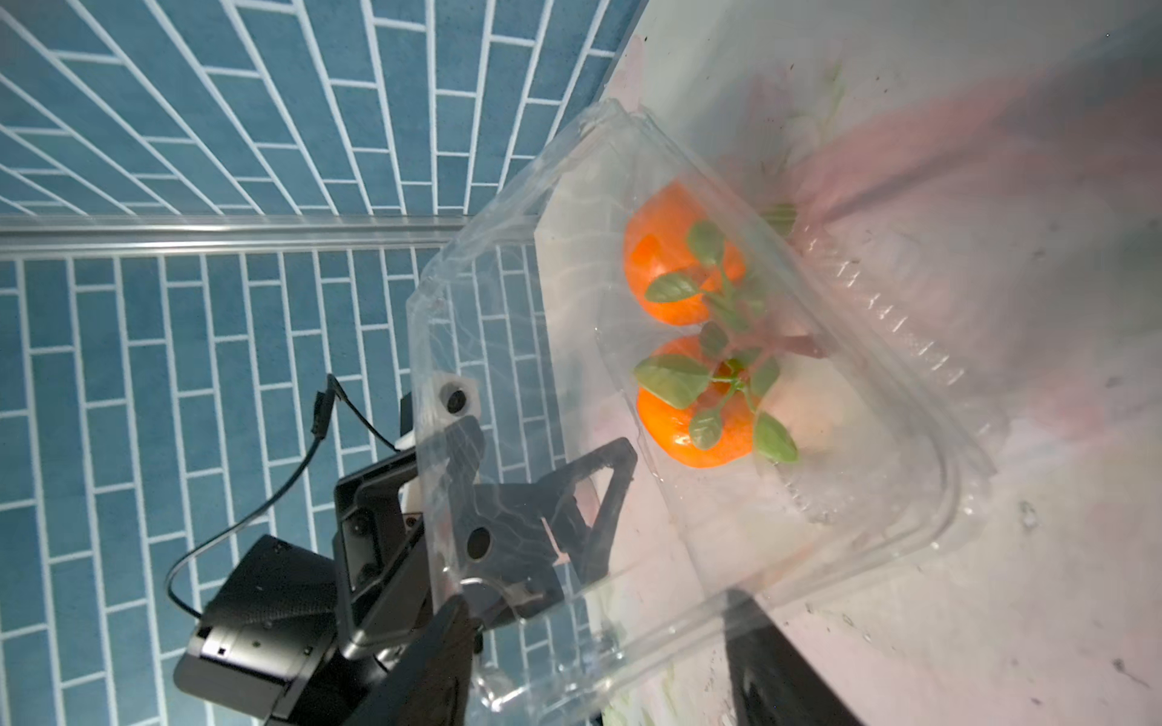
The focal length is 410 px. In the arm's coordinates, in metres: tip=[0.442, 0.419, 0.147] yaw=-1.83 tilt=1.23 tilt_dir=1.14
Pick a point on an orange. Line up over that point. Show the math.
Orange: at (659, 419)
Spot straight below the gripper: (959, 498)
Error right in the picture ≈ -0.074 m
Error up in the picture ≈ 0.006 m
Picture right, in the arm's axes = (cos(yaw), sin(yaw)) = (cos(-1.83), sin(-1.83)) = (-0.256, -0.967)
Picture up, in the arm's axes = (-sin(yaw), cos(yaw)) = (0.967, -0.256)
Move = error right × picture right + error up × picture up = -0.074 × (-0.256, -0.967) + 0.006 × (0.967, -0.256) = (0.025, 0.070) m
Target = tip + move = (0.442, 0.419) + (0.025, 0.070) = (0.467, 0.489) m
Distance to move = √(0.025² + 0.070²) = 0.074 m
Lined up to begin with (within 0.02 m)? 0.074 ≥ 0.02, so no
